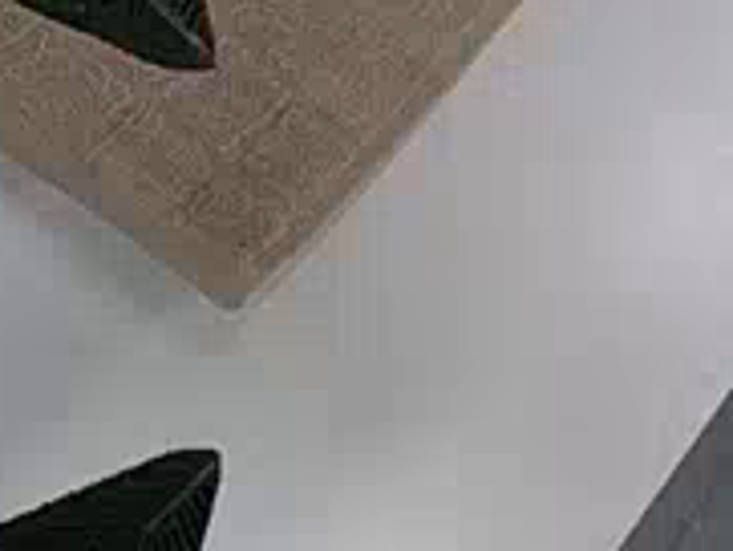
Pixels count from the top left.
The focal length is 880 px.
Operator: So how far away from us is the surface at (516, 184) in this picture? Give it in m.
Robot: 0.317 m
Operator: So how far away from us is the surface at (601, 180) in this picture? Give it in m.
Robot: 0.328 m
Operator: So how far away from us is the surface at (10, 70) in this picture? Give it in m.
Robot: 0.263 m
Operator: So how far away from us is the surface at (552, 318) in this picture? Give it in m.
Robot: 0.325 m
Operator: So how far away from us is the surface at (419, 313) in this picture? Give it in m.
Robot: 0.308 m
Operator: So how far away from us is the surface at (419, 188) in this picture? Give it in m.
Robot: 0.305 m
